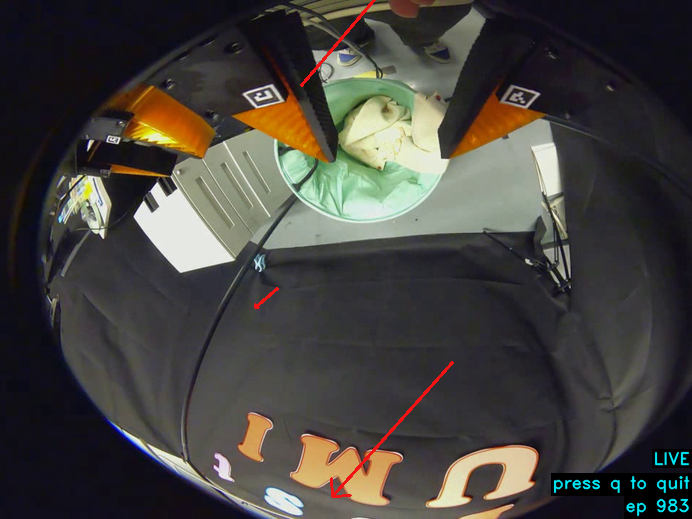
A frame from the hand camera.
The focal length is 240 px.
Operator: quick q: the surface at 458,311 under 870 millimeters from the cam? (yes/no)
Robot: yes
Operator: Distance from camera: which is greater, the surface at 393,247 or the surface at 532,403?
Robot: Checking the surface at 393,247 against the surface at 532,403, the farther from the camera turns out to be the surface at 393,247.
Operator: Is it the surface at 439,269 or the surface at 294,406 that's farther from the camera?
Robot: As for the surface at 439,269 and the surface at 294,406, the farther away is the surface at 439,269.
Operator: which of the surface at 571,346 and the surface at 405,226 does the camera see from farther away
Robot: Ranking the surface at 571,346 and the surface at 405,226 by depth, the farther comes out as the surface at 405,226.
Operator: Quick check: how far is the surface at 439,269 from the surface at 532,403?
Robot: The Euclidean distance from the surface at 439,269 to the surface at 532,403 measures 643 millimeters.
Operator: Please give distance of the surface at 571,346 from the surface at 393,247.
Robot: The 3D distance between the surface at 571,346 and the surface at 393,247 comes to 826 millimeters.
